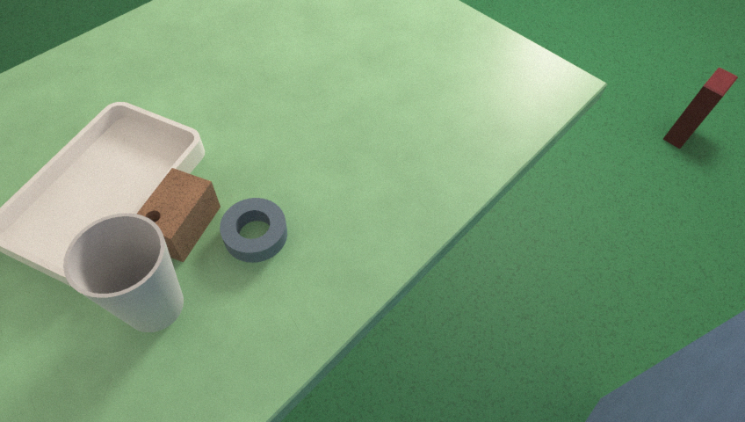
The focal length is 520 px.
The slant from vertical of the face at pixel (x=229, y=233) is 90 degrees.
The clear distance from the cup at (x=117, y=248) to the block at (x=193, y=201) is 1.7 cm.
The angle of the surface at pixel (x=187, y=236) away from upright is 0 degrees.
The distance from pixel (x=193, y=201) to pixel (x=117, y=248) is 7.8 cm.
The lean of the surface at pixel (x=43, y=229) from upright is 90 degrees.
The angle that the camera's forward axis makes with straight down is 34 degrees.
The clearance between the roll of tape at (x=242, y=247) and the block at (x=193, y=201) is 1.7 cm.
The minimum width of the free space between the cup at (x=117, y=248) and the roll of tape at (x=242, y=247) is 5.2 cm.
